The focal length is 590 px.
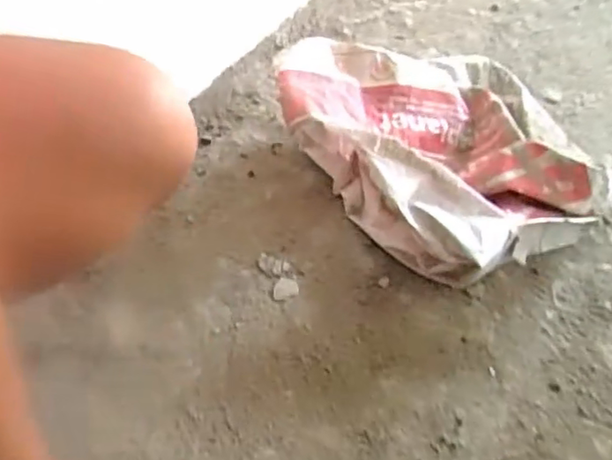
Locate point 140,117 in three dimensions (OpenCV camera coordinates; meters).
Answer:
(-0.117, -0.079, 0.419)

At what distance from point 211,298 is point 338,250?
177 mm

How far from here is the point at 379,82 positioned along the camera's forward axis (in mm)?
851

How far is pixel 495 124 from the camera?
33.65 inches

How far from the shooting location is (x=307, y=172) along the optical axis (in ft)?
2.849

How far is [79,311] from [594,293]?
0.632 metres

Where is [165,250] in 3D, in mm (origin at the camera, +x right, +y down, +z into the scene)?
(-187, 27, 787)

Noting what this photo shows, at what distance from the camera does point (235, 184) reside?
0.861m

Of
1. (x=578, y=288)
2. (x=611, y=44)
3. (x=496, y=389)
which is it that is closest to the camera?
(x=496, y=389)

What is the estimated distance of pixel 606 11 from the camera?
1.198m

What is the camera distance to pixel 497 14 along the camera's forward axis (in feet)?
3.886

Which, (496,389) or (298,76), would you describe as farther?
(298,76)

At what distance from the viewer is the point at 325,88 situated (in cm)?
79.9

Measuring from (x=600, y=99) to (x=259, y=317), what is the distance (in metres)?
0.702

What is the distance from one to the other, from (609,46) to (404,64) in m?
0.500

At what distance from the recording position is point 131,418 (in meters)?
0.621

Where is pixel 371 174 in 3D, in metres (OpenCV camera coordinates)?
(0.077, -0.065, 0.698)

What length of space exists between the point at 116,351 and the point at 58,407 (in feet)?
0.272

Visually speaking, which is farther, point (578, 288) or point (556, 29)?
point (556, 29)

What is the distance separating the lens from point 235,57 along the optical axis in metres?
0.952

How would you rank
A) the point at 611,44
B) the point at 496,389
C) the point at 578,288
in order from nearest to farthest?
the point at 496,389 < the point at 578,288 < the point at 611,44

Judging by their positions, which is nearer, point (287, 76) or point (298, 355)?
point (298, 355)

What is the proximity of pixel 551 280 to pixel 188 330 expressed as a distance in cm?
45.7
